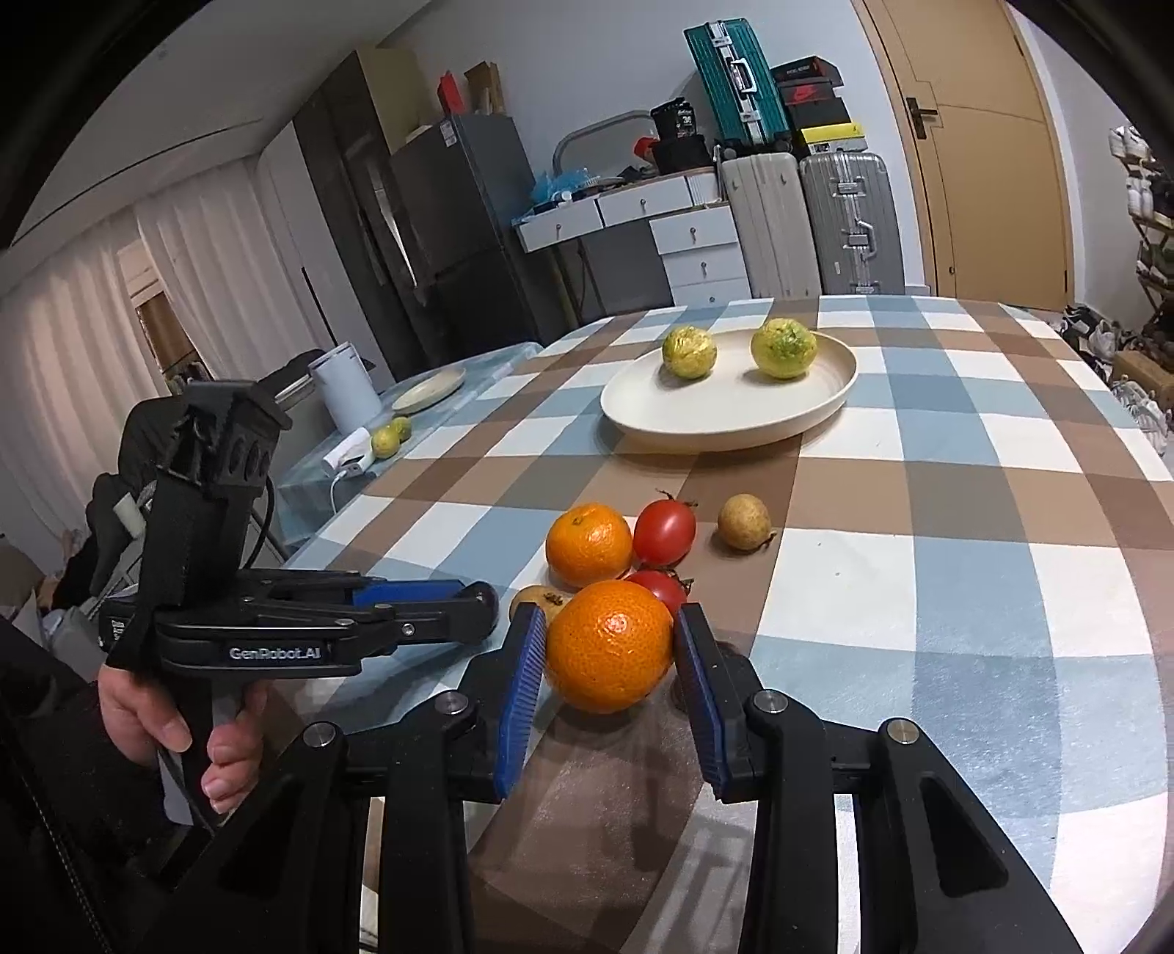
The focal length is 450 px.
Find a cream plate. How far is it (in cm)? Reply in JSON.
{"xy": [430, 392], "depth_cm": 96.1}
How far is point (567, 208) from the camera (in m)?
1.65
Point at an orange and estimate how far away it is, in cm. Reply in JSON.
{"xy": [609, 643], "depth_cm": 11.1}
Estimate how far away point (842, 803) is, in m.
0.10
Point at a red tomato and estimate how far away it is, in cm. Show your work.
Pixel: (666, 525)
Endpoints: (634, 532), (695, 532)
Size in the image = 695 - 634 = 61 px
Actual size ≈ 2.9 cm
Depth = focal length × actual size / size in the image = 450 × 2.9 / 61 = 21.4 cm
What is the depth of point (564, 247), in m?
2.12
